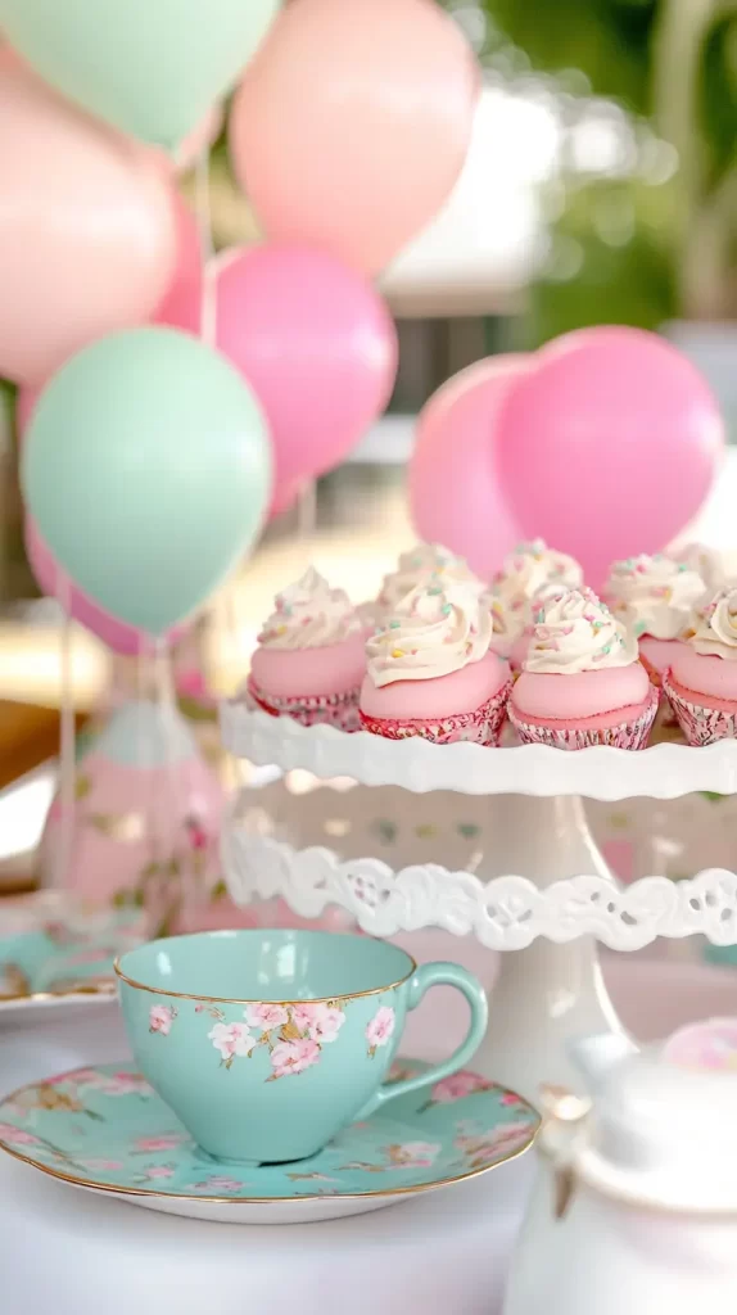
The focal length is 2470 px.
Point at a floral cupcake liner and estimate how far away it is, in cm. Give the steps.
Location: (448, 724)
Opposite edges: (365, 730), (503, 718)
Apparent size = √((503 - 365)² + (730 - 718)²) = 139 px
Actual size ≈ 5.5 cm
Distance = focal length × actual size / apparent size = 2470 × 5.5 / 139 = 97.7 cm
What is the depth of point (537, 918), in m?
0.931
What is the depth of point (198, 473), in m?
1.217
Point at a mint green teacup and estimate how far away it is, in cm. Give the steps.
Location: (279, 1033)
Opposite edges: (131, 1040), (484, 1025)
Apparent size = √((484 - 131)² + (1040 - 1025)²) = 353 px
Actual size ≈ 12.3 cm
Distance = focal length × actual size / apparent size = 2470 × 12.3 / 353 = 86.1 cm
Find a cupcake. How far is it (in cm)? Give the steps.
Location: (310, 656)
Opposite edges: (307, 724), (313, 569)
Apparent size = √((313 - 307)² + (724 - 569)²) = 155 px
Actual size ≈ 6.5 cm
Distance = focal length × actual size / apparent size = 2470 × 6.5 / 155 = 103.6 cm
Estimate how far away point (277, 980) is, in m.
0.916
